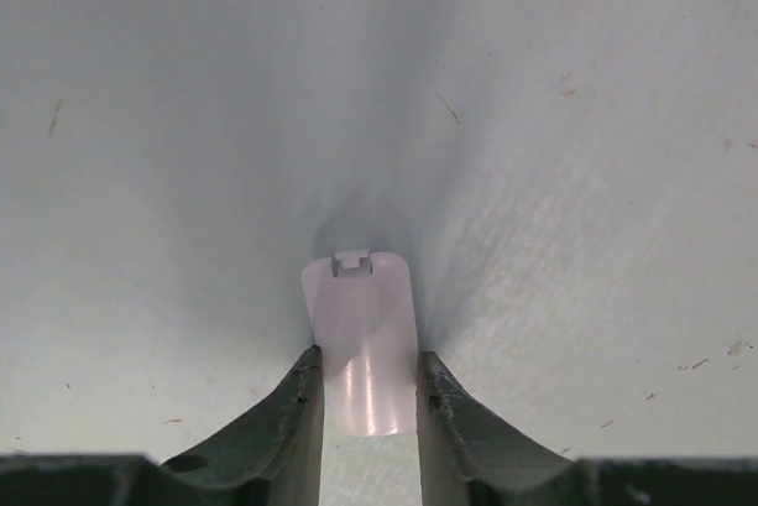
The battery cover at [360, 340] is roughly 1.0 inches across.
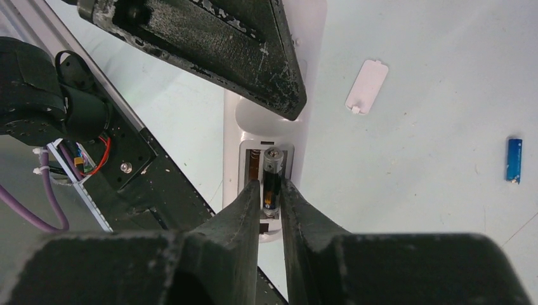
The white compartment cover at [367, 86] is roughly 1.1 inches across.
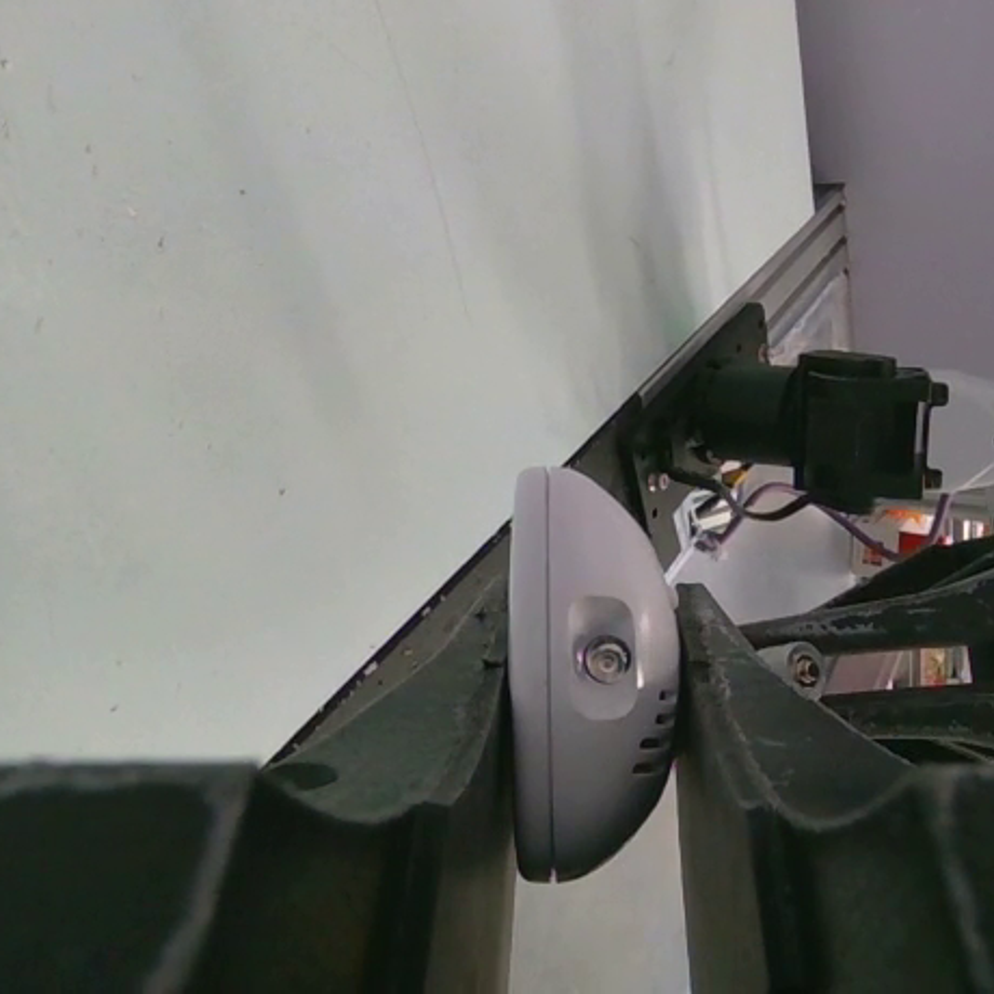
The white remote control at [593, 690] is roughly 0.7 inches across.
